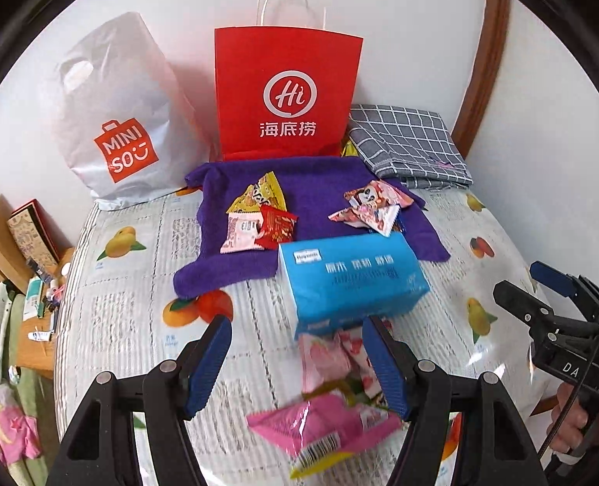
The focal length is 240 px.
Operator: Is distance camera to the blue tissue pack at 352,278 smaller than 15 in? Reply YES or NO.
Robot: YES
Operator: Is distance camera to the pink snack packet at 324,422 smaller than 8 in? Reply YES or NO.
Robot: YES
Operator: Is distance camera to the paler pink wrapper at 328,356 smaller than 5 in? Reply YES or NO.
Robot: NO
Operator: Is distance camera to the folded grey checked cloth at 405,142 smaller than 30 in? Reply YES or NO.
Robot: YES
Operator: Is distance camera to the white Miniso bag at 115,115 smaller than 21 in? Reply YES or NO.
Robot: YES
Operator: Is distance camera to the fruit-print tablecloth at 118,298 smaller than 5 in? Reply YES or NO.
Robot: NO
